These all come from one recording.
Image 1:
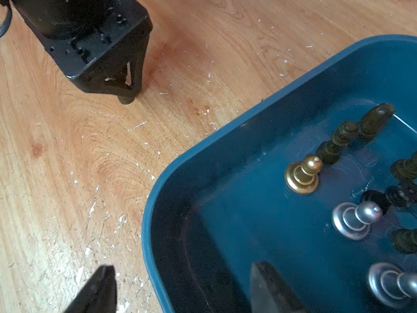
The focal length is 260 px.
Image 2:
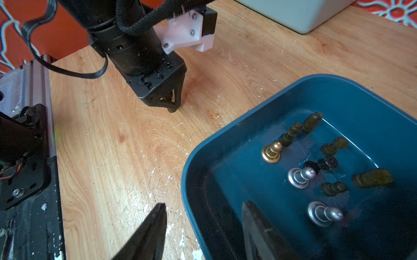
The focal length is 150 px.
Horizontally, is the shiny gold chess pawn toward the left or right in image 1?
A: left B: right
B
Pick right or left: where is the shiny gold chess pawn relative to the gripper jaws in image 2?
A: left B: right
B
